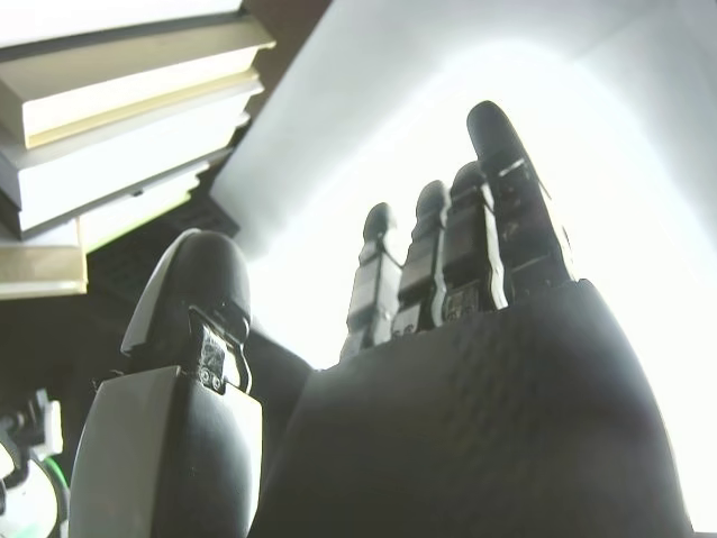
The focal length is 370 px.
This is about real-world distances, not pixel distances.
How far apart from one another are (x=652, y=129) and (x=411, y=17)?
9.91 inches

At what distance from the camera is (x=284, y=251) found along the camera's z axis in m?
0.59

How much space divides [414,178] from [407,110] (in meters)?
0.07

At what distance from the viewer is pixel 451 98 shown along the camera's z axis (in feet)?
1.28

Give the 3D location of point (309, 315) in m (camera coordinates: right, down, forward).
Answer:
(-0.084, 0.080, 0.641)

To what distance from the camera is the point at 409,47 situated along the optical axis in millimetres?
391

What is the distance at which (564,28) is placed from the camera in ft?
1.05

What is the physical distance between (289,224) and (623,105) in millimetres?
422

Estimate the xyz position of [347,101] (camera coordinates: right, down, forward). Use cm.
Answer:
(-1.2, -19.6, 44.6)

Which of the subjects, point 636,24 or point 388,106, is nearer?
point 636,24

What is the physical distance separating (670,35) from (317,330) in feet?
1.88

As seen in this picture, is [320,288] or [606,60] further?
[320,288]

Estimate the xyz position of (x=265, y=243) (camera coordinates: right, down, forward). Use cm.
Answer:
(-14.6, -4.0, 59.8)

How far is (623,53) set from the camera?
0.30 meters

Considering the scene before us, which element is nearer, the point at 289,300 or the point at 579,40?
the point at 579,40

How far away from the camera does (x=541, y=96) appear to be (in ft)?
1.15

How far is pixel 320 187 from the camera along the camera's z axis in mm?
508

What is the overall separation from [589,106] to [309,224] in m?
0.36

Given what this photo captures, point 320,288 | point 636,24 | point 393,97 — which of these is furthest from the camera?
point 320,288

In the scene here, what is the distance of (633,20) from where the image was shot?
292 millimetres

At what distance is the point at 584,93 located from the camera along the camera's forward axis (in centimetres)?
33.2

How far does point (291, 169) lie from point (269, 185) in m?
0.05

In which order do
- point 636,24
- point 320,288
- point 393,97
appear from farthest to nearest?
1. point 320,288
2. point 393,97
3. point 636,24
